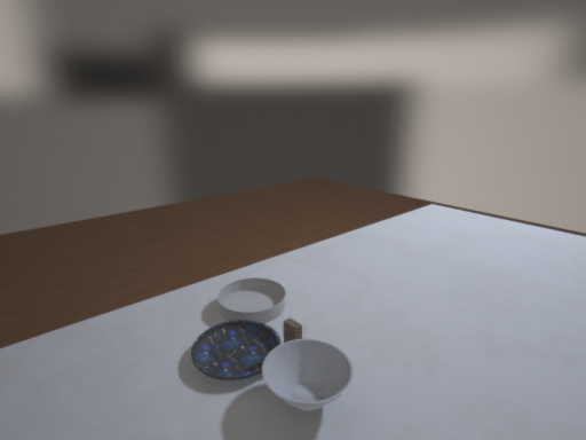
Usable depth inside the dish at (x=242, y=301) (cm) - 2.5 cm
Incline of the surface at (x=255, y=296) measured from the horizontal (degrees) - 0°
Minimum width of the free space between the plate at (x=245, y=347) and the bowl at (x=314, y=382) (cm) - 2.7 cm
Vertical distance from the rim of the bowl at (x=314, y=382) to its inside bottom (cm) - 4.7 cm
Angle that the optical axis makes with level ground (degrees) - 18°
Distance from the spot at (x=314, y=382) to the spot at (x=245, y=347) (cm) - 14.0 cm
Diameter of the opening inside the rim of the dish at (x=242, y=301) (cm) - 13.5 cm
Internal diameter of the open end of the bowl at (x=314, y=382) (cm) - 11.7 cm
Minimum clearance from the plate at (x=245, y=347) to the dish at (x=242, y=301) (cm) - 0.7 cm
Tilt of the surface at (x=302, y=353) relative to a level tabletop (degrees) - 54°
